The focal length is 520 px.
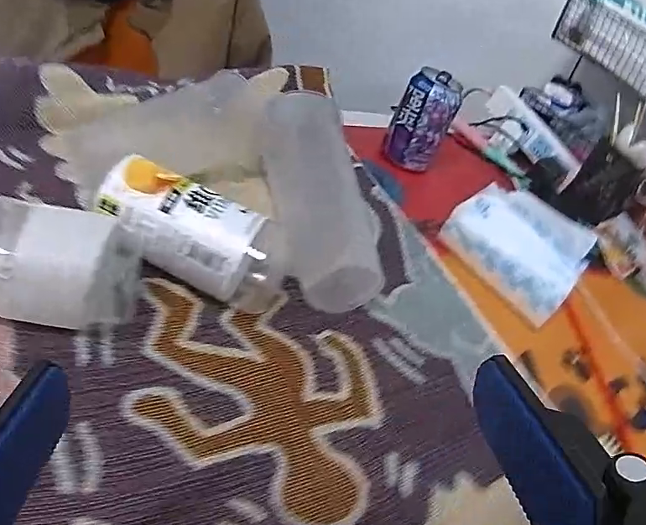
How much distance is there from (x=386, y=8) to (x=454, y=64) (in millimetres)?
281

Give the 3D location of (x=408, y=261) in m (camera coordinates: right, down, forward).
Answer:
(0.078, -0.001, 0.462)

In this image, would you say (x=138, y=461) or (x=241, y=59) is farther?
(x=241, y=59)

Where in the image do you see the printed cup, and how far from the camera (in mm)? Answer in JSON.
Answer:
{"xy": [186, 232], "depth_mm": 310}

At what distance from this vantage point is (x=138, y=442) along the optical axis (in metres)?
0.257

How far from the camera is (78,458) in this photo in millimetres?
235

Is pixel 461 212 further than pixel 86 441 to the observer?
Yes

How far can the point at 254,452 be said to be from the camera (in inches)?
11.06

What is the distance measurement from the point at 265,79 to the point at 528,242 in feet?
1.031

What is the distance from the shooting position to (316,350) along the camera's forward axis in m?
0.352

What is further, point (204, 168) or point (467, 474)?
point (204, 168)

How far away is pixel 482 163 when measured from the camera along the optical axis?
699 mm

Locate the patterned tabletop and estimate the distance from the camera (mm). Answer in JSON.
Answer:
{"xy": [270, 522], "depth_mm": 254}

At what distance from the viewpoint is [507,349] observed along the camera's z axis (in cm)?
42.6

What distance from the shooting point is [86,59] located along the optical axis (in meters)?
0.857

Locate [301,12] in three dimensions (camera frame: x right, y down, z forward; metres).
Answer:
(-0.057, -0.803, 1.526)

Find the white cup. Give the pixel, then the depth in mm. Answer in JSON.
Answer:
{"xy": [39, 262], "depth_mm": 244}

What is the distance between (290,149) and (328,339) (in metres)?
0.158

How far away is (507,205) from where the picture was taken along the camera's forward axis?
48.4cm

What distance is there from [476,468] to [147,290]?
255 millimetres
